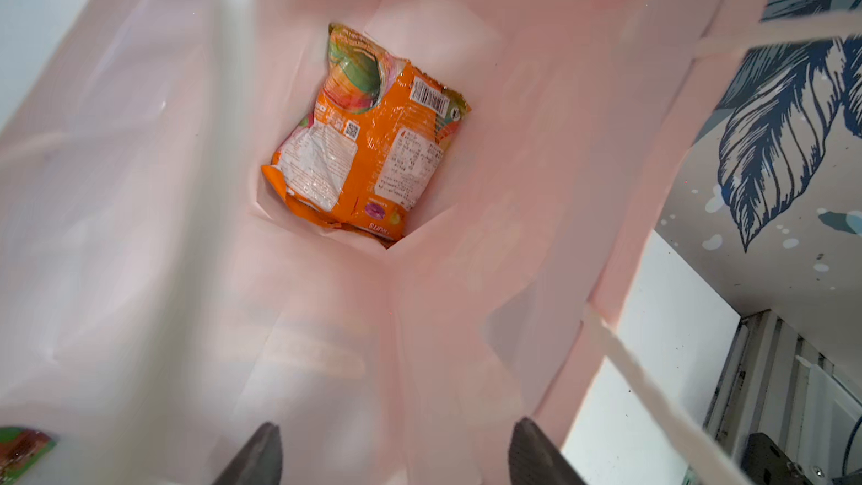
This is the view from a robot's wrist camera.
At which pixel can you see the bagged orange packet, and how far away, in centimetres? Don't guess: give missing if it isn't shown.
(365, 149), 29.3 centimetres
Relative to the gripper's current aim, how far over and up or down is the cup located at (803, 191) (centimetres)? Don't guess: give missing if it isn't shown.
missing
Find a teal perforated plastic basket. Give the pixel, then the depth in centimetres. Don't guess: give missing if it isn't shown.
missing
